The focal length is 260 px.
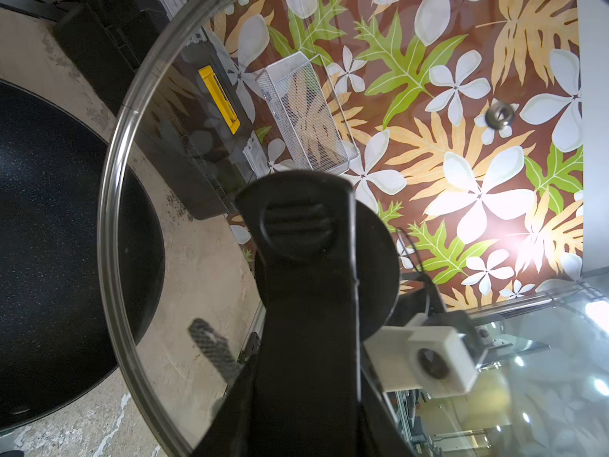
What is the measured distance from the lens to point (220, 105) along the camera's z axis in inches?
20.06

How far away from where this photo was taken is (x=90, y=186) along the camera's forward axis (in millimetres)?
367

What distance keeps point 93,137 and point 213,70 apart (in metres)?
0.286

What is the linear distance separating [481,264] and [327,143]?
22.23 inches

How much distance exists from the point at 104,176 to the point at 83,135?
10.09 inches

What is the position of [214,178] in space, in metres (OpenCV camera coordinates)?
(-0.194, -0.102, 0.547)

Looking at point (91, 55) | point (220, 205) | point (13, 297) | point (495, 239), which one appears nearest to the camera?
point (13, 297)

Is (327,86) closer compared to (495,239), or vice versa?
(327,86)

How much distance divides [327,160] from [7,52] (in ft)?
1.958

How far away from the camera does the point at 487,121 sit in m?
0.628

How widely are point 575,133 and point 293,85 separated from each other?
699 mm

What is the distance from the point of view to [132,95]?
154 mm

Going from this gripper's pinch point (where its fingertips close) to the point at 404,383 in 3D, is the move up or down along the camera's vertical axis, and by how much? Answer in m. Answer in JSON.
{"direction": "down", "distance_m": 0.054}

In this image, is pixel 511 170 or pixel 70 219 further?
pixel 511 170

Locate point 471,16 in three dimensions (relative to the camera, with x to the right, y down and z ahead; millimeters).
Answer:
(371, -442, 562)

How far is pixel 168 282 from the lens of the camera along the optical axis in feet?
1.632

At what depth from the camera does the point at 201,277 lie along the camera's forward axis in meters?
0.588

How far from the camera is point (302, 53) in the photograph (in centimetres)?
62.8

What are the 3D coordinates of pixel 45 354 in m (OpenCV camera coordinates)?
(-0.293, 0.133, 0.292)

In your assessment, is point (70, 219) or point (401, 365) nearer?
point (401, 365)

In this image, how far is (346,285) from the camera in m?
0.084

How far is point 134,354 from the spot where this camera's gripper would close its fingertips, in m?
0.127

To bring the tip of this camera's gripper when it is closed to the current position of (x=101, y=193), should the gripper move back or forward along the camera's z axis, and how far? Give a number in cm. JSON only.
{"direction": "forward", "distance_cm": 6.4}

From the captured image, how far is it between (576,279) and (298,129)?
2.938 feet

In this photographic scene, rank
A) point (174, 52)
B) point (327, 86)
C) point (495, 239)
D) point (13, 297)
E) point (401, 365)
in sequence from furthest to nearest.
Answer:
point (495, 239), point (327, 86), point (13, 297), point (401, 365), point (174, 52)

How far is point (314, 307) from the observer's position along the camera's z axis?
83mm

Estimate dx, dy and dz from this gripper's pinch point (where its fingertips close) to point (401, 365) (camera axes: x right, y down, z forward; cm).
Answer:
(6.8, 4.0, 8.4)
